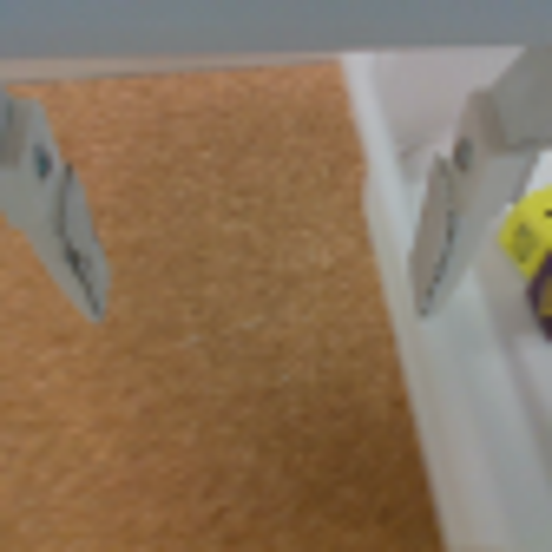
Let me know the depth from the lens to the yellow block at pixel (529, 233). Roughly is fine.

~0.38 meters

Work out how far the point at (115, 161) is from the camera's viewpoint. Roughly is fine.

~0.44 meters

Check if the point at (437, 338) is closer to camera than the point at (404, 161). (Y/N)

Y

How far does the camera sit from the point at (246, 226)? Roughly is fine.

~0.41 meters

